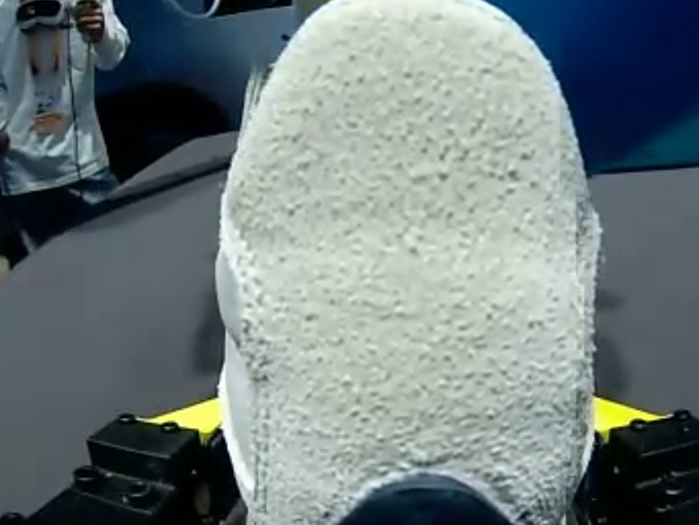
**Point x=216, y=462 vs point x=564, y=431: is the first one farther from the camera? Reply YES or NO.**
YES

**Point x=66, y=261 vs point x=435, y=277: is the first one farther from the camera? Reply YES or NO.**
YES

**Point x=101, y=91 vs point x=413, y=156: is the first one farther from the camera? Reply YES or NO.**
YES

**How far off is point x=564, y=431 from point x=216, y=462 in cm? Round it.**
About 7 cm.

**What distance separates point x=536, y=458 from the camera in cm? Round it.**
6 cm, roughly.

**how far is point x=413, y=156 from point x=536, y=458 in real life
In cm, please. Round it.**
Roughly 5 cm.

